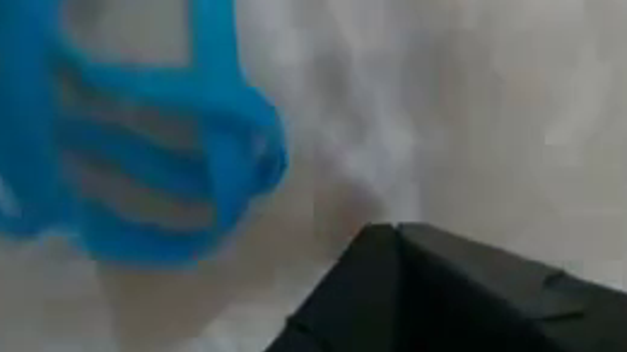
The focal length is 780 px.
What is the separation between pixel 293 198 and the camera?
11.6 centimetres

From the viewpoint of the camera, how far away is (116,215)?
10.9cm

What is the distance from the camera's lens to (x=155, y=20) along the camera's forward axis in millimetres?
106

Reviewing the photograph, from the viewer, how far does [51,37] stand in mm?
101

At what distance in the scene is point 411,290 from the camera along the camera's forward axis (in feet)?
0.296

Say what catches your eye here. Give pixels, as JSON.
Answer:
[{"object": "blue rubber bands", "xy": [85, 20]}]

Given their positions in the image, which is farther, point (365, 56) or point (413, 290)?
point (365, 56)

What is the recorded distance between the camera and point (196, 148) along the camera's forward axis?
0.110m

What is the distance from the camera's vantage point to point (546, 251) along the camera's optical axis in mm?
127

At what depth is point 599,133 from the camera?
0.124m

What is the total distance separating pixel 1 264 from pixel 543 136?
8.1cm

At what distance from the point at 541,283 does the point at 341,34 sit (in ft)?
0.176

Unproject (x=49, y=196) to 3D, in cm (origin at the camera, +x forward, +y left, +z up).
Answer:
(10.5, 3.5, -0.3)

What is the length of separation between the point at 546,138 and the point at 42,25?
0.076m

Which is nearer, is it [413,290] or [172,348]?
[413,290]

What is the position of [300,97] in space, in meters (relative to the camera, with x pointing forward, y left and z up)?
(0.115, 0.002, 0.012)

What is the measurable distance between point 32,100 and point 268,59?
33mm
